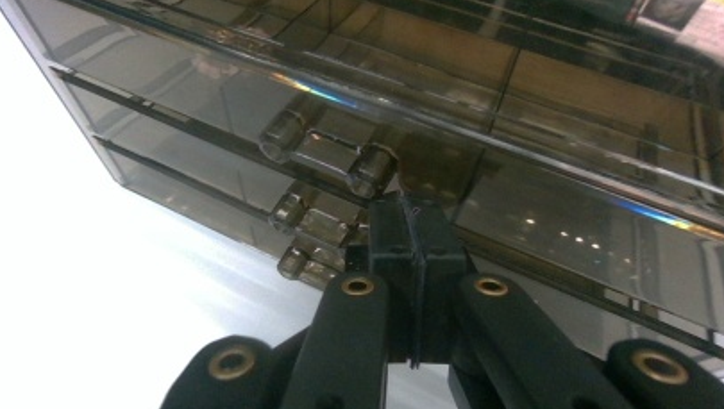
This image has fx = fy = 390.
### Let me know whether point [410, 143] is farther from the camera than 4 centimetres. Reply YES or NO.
YES.

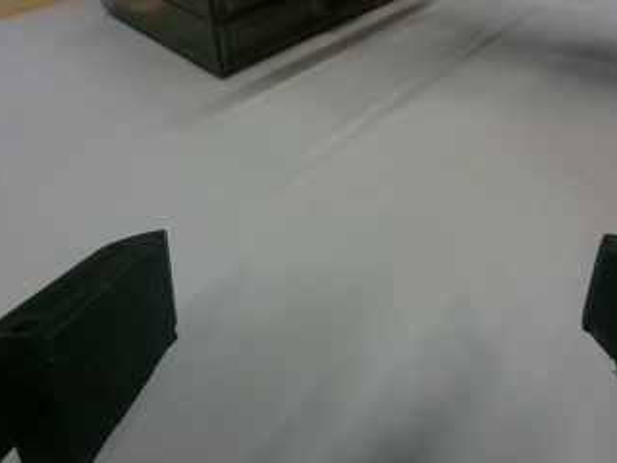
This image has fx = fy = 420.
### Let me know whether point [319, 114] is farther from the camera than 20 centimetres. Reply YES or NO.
YES.

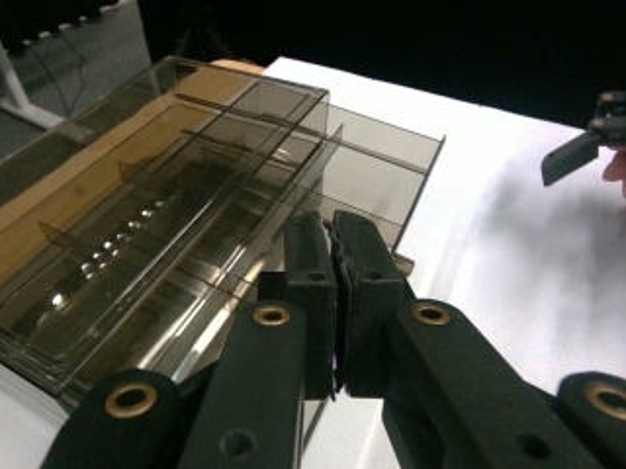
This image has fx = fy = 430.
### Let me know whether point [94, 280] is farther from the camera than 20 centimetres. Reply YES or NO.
YES.

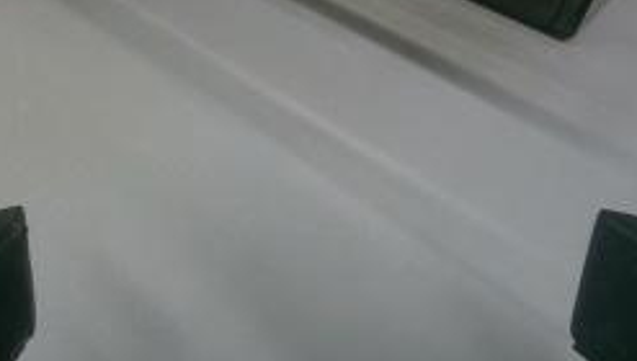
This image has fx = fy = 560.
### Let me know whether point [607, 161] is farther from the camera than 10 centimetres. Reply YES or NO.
YES.

